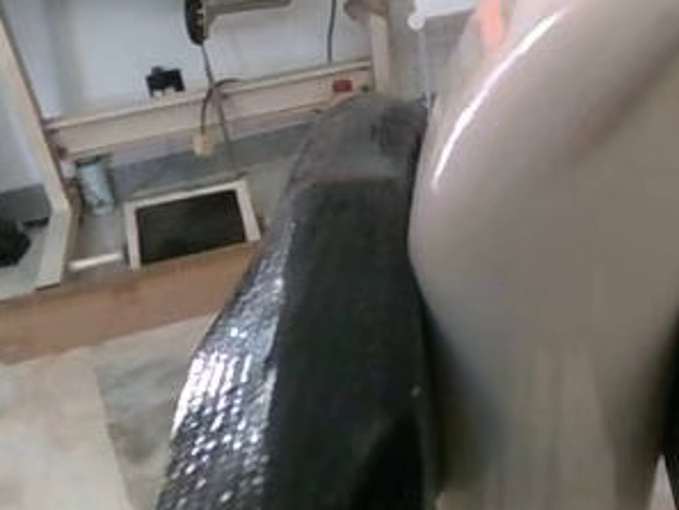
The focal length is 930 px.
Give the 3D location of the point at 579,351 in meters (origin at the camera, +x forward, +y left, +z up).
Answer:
(0.065, -0.017, -0.007)

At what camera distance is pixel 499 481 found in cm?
7.9

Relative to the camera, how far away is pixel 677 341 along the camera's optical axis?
0.221 feet

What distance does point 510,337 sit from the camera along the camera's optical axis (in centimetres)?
6.6

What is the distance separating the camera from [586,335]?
2.53 inches

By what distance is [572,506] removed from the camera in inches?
3.17

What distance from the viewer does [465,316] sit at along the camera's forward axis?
66 mm

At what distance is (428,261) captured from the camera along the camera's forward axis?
0.217 feet

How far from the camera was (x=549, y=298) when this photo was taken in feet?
0.205

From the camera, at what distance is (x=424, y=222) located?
65 millimetres
